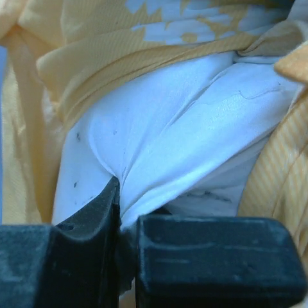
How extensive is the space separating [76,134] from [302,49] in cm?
15.2

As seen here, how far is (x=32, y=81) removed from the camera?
7.95 inches

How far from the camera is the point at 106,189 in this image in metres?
0.121

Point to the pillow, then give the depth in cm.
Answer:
(187, 135), 11.7 cm

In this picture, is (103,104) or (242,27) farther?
(103,104)

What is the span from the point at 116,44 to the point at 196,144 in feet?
0.308

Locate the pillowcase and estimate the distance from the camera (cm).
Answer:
(91, 71), 17.5 cm

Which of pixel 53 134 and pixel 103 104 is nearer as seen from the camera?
pixel 103 104

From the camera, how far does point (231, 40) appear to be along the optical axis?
143mm

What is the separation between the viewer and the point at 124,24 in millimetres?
157

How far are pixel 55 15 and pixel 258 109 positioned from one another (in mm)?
155

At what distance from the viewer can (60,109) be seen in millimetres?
205

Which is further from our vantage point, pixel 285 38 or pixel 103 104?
pixel 103 104

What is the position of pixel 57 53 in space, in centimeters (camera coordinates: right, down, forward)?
(-7.2, -7.5, 18.2)

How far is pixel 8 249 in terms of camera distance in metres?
0.033

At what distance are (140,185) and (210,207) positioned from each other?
34mm

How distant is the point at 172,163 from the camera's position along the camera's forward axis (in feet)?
0.357

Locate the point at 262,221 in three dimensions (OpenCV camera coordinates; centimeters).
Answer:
(1.7, 1.1, 4.2)

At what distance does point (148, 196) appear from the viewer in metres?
0.104
